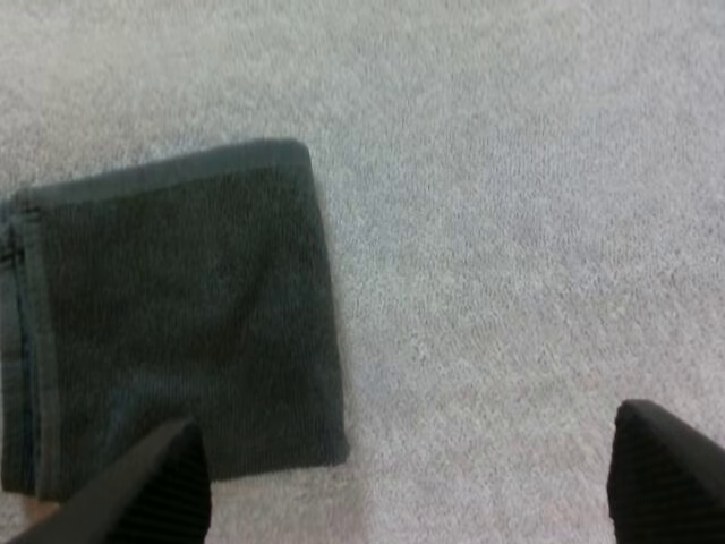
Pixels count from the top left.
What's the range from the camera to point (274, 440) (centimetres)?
About 30.5 cm from the camera.

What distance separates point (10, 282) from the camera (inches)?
12.4 in, roughly.

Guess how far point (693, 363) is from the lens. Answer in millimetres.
I'd estimate 346 mm.

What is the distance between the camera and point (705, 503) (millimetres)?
Somewhere near 77 mm.

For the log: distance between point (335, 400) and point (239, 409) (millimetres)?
About 43 mm apart.

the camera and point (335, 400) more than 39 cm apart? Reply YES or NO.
NO

